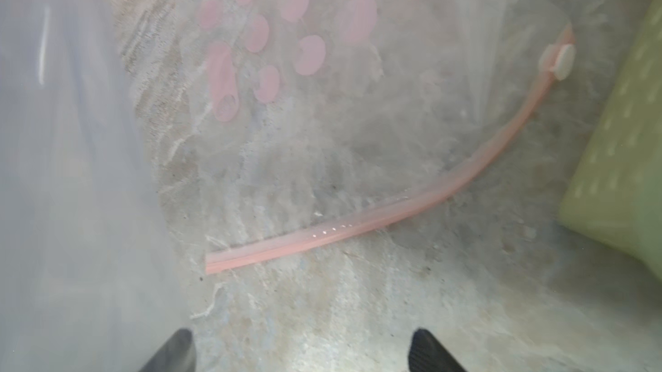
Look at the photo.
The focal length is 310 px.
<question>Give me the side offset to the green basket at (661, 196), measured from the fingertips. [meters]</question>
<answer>Right: 0.092m</answer>
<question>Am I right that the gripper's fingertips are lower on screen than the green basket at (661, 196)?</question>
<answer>Yes</answer>
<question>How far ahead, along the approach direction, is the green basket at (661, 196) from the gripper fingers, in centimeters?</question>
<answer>0.7cm</answer>
